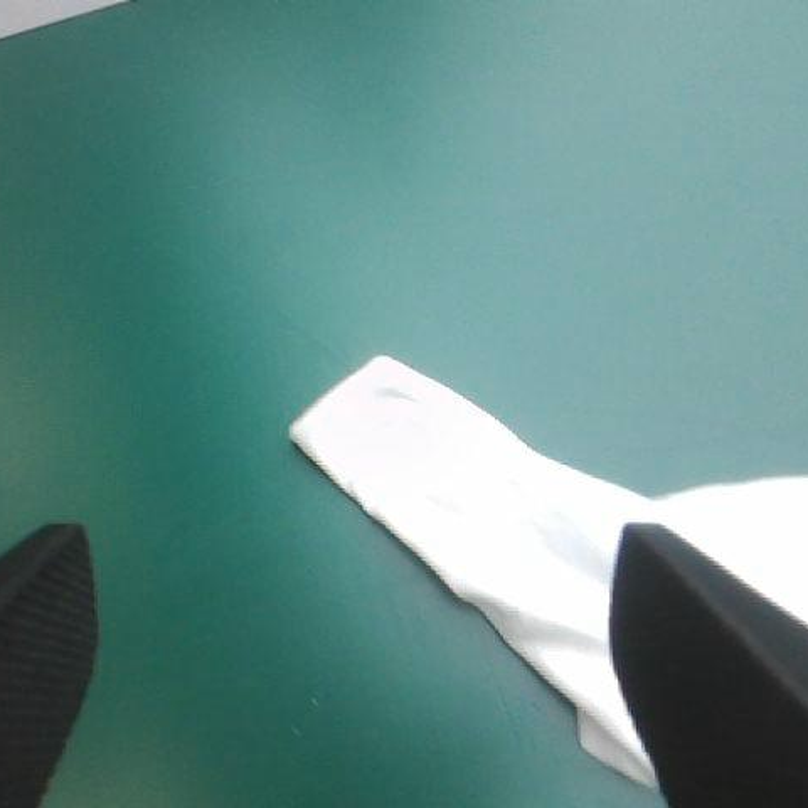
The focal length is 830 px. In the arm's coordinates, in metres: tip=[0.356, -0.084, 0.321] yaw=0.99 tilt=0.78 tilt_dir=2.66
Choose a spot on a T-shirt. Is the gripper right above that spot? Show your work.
T-shirt: at (492, 507)
Spot straight below the gripper: (420, 678)
Offset right in the image ≈ 0.035 m
Offset up in the image ≈ 0.069 m
Image right, in the arm's axes = (cos(yaw), sin(yaw)) = (cos(0.99), sin(0.99)) = (0.549, 0.836)
Image up, in the arm's axes = (-sin(yaw), cos(yaw)) = (-0.836, 0.549)
Move = offset right × image right + offset up × image up = 0.035 × (0.549, 0.836) + 0.069 × (-0.836, 0.549) = (-0.038, 0.067) m
Goal = tip + move = (0.356, -0.084) + (-0.038, 0.067) = (0.318, -0.017) m
Length of the move = √((-0.038)² + 0.067²) = 0.077 m
Lined up (within 0.02 m)? 0.077 ≥ 0.02, so no
